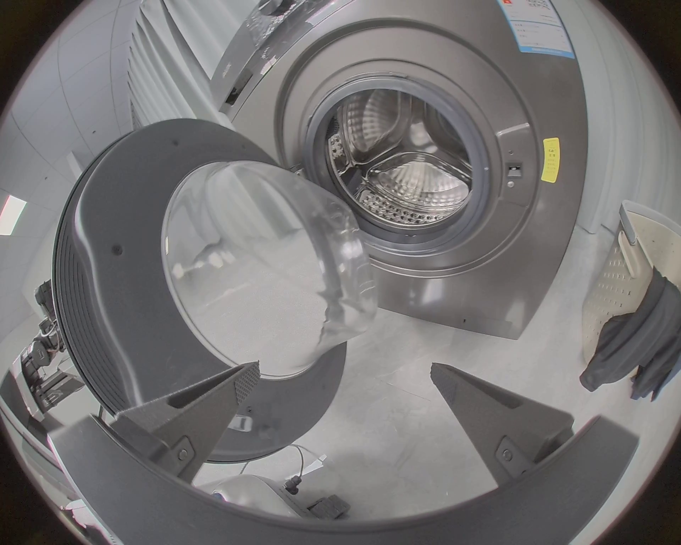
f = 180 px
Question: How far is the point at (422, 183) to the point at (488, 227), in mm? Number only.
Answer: 325

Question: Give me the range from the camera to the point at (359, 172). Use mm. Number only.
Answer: 580

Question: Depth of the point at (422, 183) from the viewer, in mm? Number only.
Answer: 489

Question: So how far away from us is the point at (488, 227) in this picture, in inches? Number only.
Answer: 9.0

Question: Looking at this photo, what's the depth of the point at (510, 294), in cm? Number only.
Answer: 27.9

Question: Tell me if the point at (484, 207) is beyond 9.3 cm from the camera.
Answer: yes

